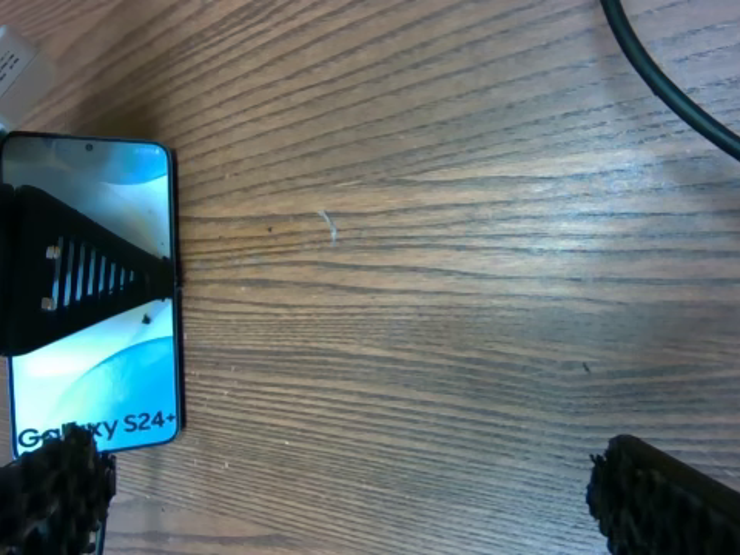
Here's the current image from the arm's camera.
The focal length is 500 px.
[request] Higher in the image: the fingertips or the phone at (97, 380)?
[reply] The phone at (97, 380) is higher in the image.
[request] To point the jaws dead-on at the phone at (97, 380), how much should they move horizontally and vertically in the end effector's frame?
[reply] It's 13.4 cm left and 8.1 cm down.
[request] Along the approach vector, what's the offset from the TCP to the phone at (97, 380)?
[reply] About 13.3 cm, forward only.
